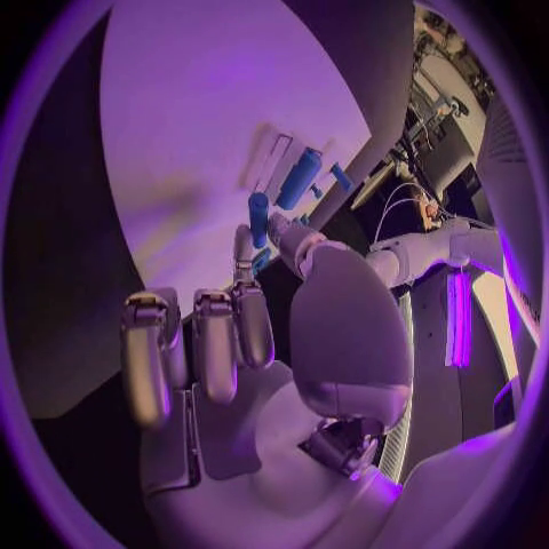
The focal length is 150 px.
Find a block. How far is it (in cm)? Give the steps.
Position in the image: (301, 176)
Edges: (288, 173), (310, 186)
Apparent size = √((310 − 288)² + (186 − 173)²) = 26 px
Physical size ≈ 2.6 cm
Depth = focal length × physical size / apparent size = 150 × 2.6 / 26 = 15.0 cm
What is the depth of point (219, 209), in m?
0.144
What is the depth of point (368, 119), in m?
0.179
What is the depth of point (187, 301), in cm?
24.8
